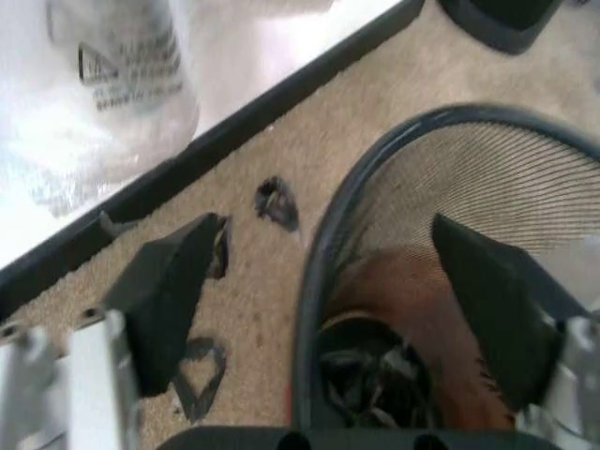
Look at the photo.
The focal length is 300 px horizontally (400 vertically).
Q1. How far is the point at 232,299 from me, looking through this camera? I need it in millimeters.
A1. 369 millimeters

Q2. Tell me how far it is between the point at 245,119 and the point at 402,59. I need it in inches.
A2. 13.3 inches

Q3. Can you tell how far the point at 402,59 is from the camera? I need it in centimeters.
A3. 57.0 centimeters

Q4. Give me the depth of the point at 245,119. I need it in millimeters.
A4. 410 millimeters

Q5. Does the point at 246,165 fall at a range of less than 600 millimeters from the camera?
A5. yes

